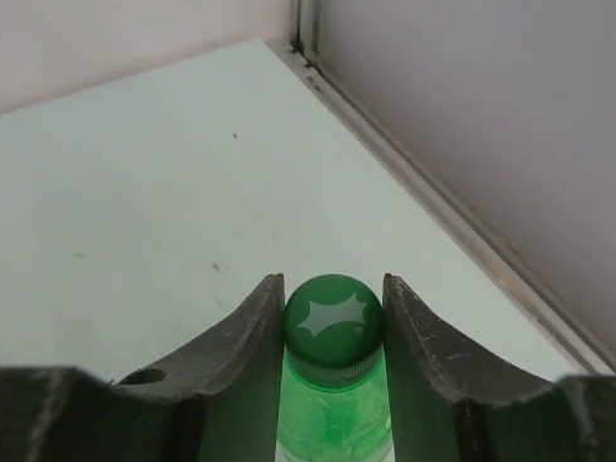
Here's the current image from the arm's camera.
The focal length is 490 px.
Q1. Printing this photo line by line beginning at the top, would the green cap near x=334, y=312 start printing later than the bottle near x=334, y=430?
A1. no

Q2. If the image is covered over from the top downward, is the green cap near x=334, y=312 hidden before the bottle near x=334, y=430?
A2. yes

